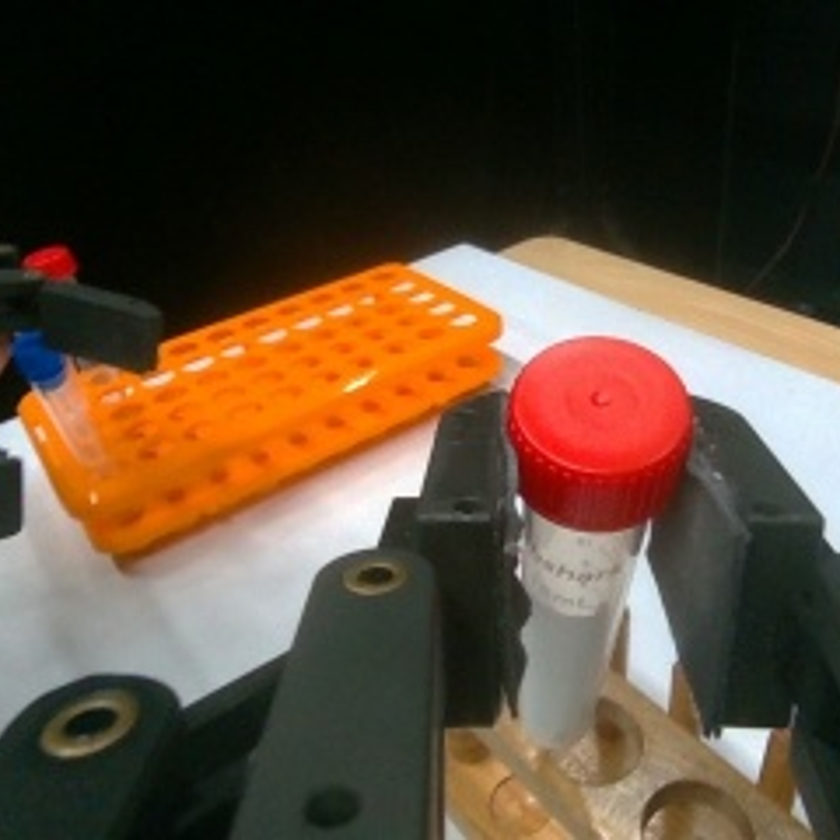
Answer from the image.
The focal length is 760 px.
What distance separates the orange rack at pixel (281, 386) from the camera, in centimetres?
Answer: 39.3 cm
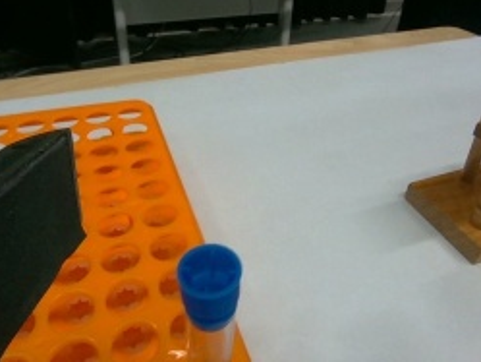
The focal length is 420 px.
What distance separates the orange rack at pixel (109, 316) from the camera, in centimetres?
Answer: 17.1 cm
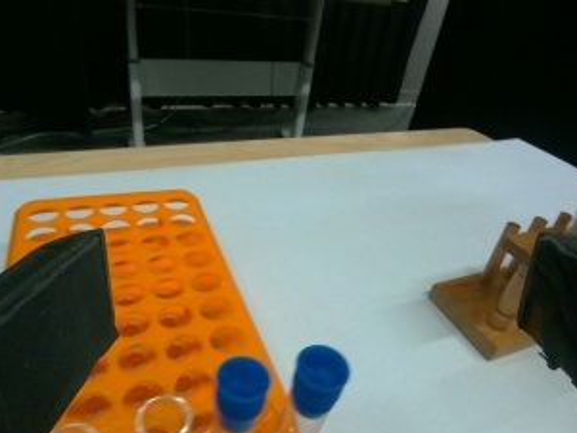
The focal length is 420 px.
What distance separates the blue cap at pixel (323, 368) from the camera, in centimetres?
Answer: 12.5 cm
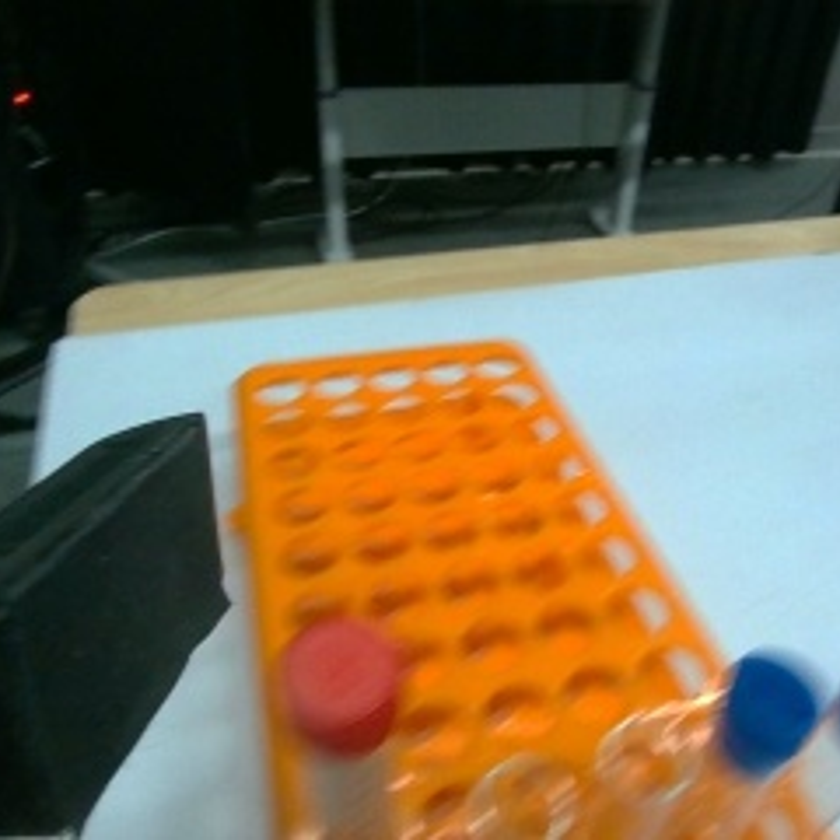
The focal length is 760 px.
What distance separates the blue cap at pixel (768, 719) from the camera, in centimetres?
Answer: 12.8 cm
